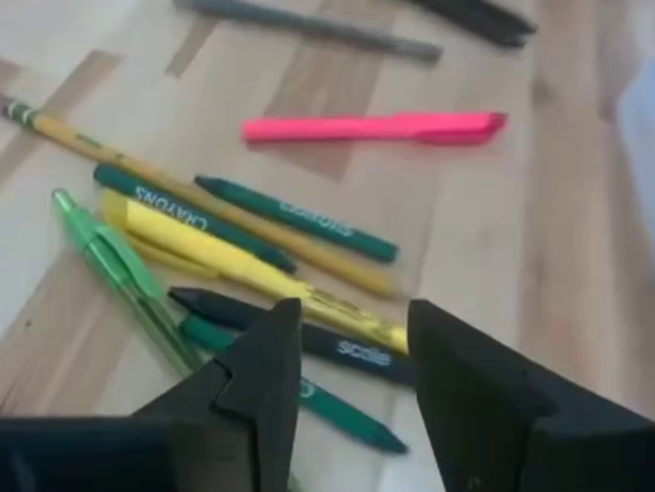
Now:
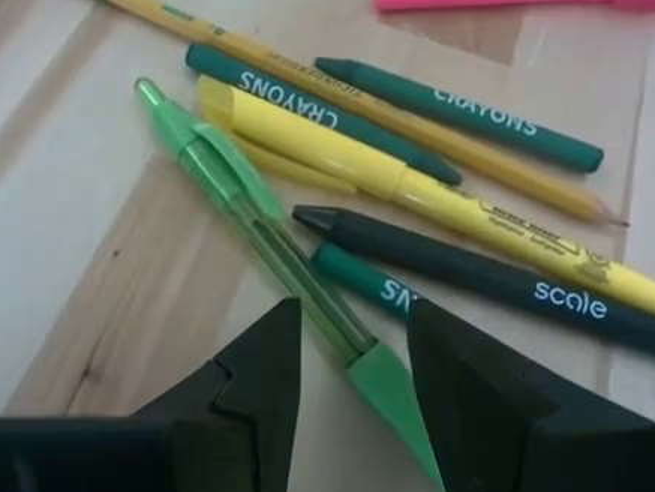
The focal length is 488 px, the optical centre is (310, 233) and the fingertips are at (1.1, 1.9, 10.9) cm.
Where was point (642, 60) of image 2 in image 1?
[435, 182]
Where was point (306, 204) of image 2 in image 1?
[178, 286]
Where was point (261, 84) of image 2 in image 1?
[150, 196]
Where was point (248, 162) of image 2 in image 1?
[135, 255]
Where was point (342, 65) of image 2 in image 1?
[214, 182]
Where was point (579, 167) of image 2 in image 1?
[380, 259]
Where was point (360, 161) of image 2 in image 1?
[221, 253]
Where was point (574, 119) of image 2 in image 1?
[385, 223]
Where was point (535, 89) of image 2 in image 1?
[358, 201]
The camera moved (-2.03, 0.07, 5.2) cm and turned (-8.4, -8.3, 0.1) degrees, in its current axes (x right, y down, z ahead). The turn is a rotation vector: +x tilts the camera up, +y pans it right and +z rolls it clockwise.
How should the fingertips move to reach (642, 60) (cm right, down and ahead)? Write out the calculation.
Match in image 1: (435, 182)
Lens distortion: small
Without the rotation = (435, 182) rotated by (8.4, 8.3, -0.1) degrees = (518, 103)
Disparity in x = 518 - 642 = -124 px
Pixels from centre = 518 - 310 = 208 px
Depth = (focal length * move right - pixels from centre * move ahead) / disparity = (488 * (-2.03) - 208 * 5.2) / (-124) = (-990.64 - 1081.6) / (-124) = -2072.24 / (-124) = 16.7 cm
Right of the camera: about 11.5 cm
Down from the camera: about -6.0 cm
From the fingertips = (right, down, depth) - fingertips = (11.5, -6.0, 16.7) - (1.1, 1.9, 10.9) = (10.4, -7.9, 5.8) cm
Between the fingers? no
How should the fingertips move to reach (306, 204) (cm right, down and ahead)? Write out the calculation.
Match in image 1: (178, 286)
Lens distortion: small
Without the rotation = (178, 286) rotated by (8.4, 8.3, -0.1) degrees = (252, 214)
Disparity in x = 252 - 306 = -54 px
Pixels from centre = 252 - 310 = -58 px
Depth = (focal length * move right - pixels from centre * move ahead) / disparity = (488 * (-2.03) - (-58) * 5.2) / (-54) = (-990.64 - (-301.6)) / (-54) = -689.04 / (-54) = 12.8 cm
Right of the camera = (x - centre x) * depth / focal length = (306 - 310) * 12.8 / 488 = -0.1 cm
Down from the camera = (y - centre y) * depth / focal length = (204 - 233) * 12.8 / 488 = -0.8 cm
From the fingertips = (right, down, depth) - fingertips = (-0.1, -0.8, 12.8) - (1.1, 1.9, 10.9) = (-1.2, -2.7, 1.9) cm
Between the fingers? no
